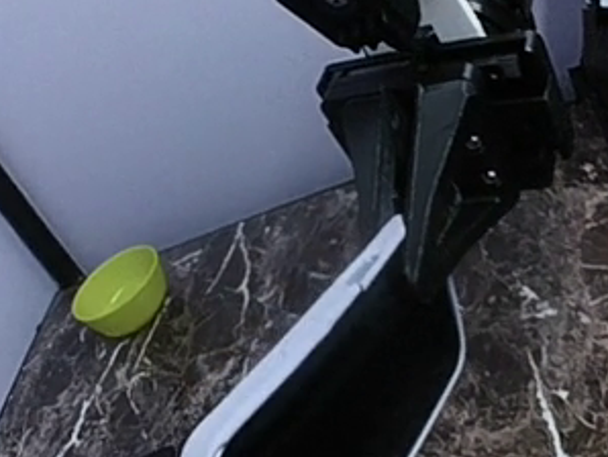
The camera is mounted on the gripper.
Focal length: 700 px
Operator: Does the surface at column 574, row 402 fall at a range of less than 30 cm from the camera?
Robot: No
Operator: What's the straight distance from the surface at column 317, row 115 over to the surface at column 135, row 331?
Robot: 321 mm
